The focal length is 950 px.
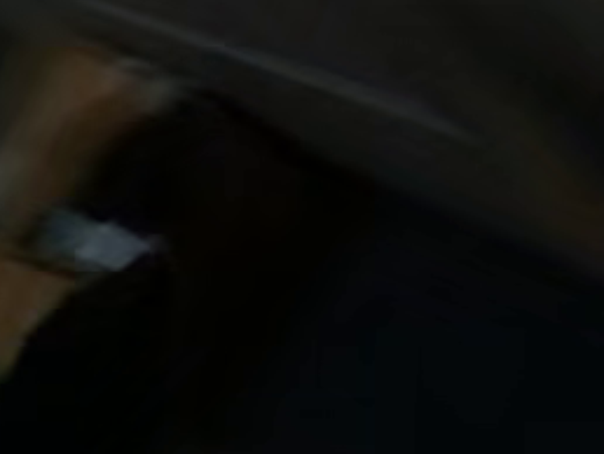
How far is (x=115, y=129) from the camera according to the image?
33.50 inches

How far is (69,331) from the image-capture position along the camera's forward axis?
0.307ft

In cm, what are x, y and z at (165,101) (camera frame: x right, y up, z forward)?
(-12.3, 11.4, 85.1)

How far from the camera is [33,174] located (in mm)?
872

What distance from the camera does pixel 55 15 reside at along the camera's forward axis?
76.4 cm

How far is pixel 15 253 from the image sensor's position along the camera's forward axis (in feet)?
2.829

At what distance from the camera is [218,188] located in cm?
83.7

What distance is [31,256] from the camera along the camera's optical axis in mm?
855

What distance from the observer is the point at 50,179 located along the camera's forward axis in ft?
2.834

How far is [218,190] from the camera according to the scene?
0.837 m
